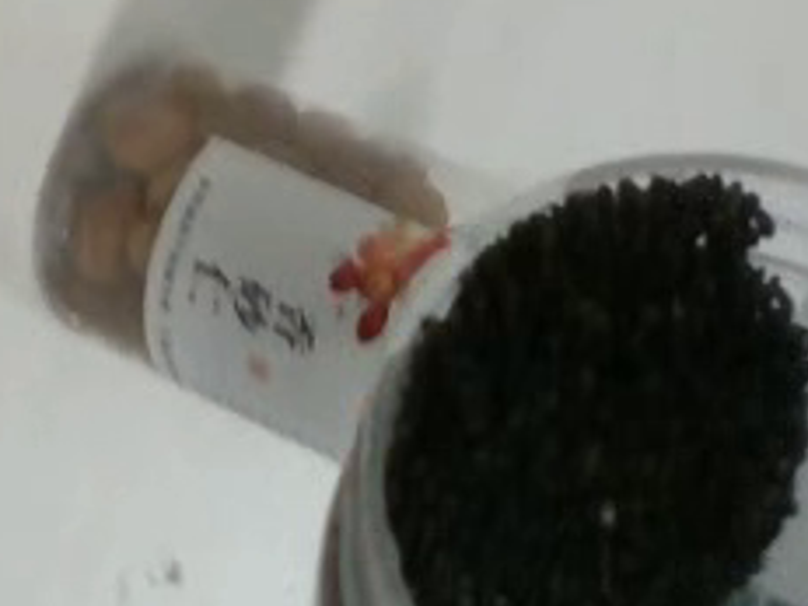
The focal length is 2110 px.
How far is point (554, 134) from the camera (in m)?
0.600
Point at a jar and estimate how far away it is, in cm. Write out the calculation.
Position in the image: (225, 229)
Edges: (171, 377), (304, 111)
Size in pixels = √((304 - 171)² + (377 - 111)²) = 297 px
Real size ≈ 5.9 cm
Distance from the camera = focal length · real size / size in pixels = 2110 · 5.9 / 297 = 41.9 cm
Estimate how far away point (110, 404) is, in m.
0.476
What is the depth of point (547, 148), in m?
0.600
